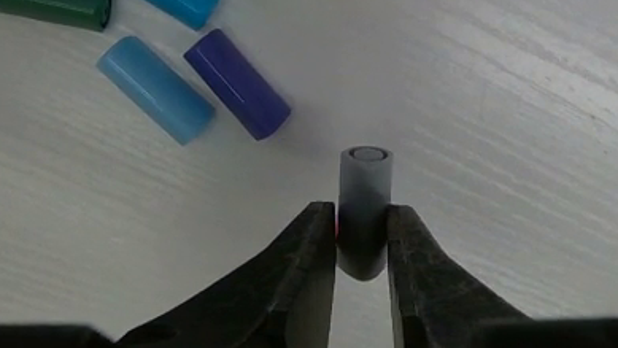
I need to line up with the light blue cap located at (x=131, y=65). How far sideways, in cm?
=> Compared with the fingertips, the light blue cap located at (x=131, y=65) sits off to the side by 5.8 centimetres left.
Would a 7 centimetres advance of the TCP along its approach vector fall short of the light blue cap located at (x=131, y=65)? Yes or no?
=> No.
